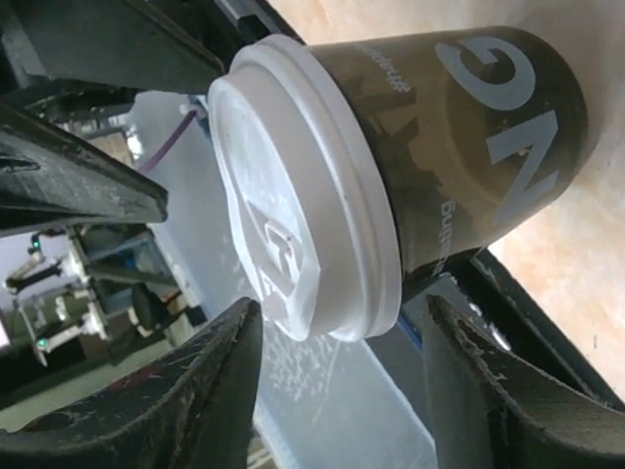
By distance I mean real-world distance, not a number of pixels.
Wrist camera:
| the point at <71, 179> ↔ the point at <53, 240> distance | 3181 mm |
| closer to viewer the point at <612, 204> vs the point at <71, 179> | The point at <71, 179> |
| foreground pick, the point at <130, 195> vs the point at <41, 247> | The point at <130, 195> |
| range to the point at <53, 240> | 3087 mm |
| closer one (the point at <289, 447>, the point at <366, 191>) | The point at <366, 191> |
